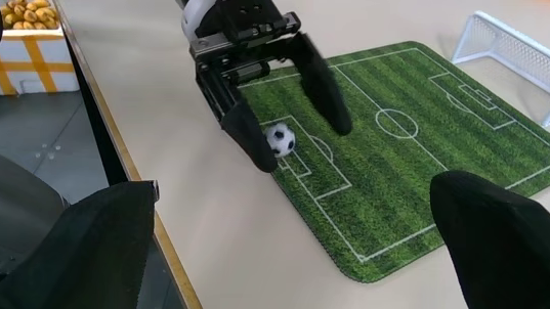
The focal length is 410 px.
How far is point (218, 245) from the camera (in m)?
0.230
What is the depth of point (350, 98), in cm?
34.4
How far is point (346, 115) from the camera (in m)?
0.274
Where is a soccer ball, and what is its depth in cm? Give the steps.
Pixel: (280, 136)
Edge pixels: (274, 124), (289, 154)
Span in pixels = √((289 − 274)² + (154 − 124)²) = 34 px
Physical span ≈ 2.2 cm
Distance from the camera = focal length × physical span / span in pixels = 410 × 2.2 / 34 = 26.5 cm
